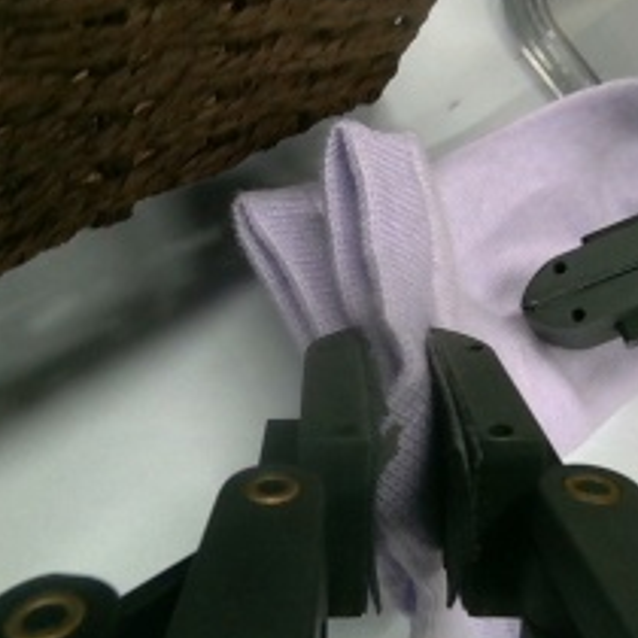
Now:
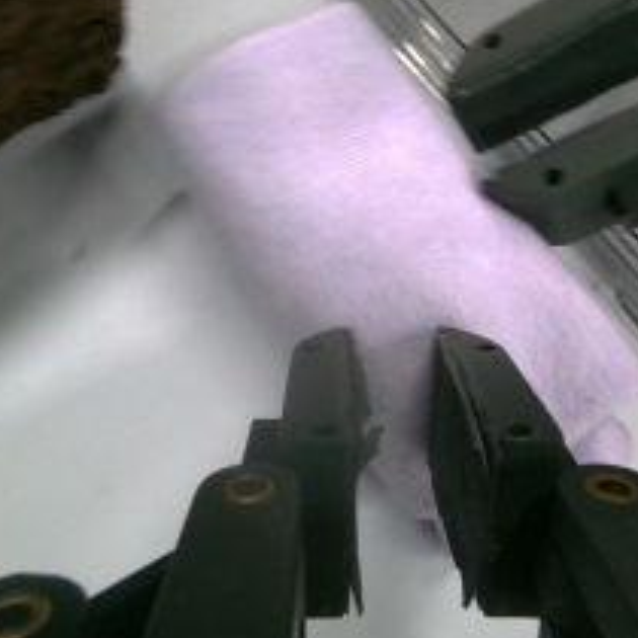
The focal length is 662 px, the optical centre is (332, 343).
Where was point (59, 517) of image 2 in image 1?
hidden
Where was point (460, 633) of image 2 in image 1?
hidden
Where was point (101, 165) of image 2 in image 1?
hidden
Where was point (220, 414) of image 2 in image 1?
hidden
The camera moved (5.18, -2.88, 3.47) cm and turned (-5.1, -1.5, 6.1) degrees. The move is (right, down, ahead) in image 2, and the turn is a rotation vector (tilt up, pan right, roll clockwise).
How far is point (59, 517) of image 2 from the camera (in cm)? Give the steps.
Same point in image 1: hidden, so can't triangulate
Depth by eye ≈ 11.3 cm
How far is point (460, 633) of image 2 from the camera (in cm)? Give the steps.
Same point in image 1: hidden, so can't triangulate
Depth by eye ≈ 12.5 cm
